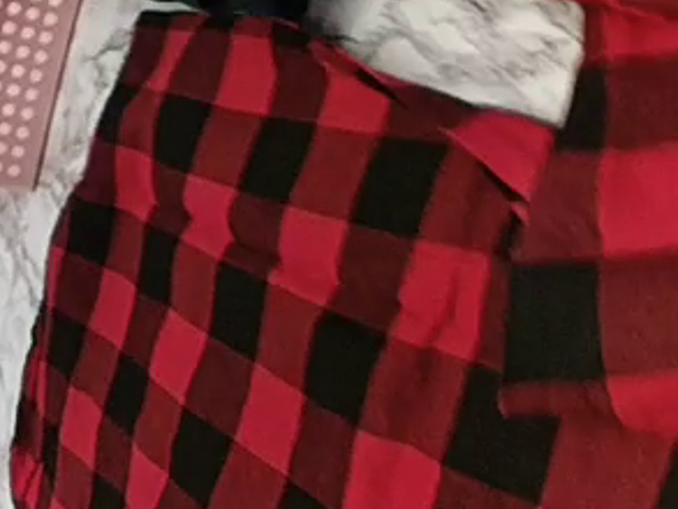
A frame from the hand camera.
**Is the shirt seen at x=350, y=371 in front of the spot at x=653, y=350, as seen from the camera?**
nope

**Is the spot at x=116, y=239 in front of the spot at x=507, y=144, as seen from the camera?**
nope

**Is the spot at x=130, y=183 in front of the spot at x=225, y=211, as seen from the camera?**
nope

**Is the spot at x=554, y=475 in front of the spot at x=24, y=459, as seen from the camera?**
yep

